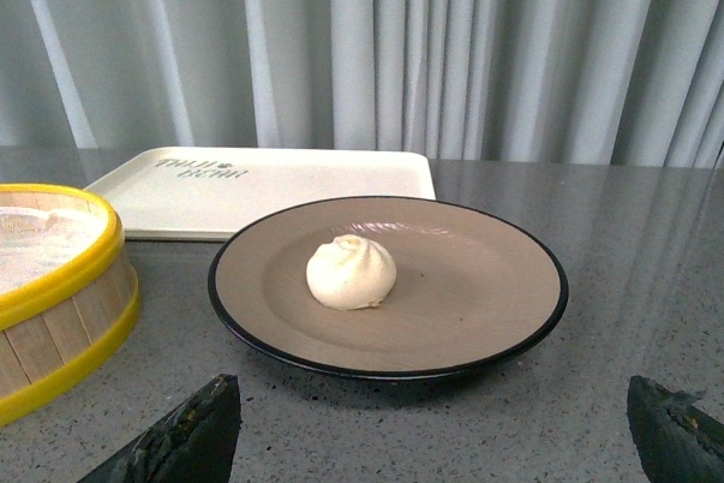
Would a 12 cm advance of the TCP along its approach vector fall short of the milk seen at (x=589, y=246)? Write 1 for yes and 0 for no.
Not visible.
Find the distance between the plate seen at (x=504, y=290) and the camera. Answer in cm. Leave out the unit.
31.4
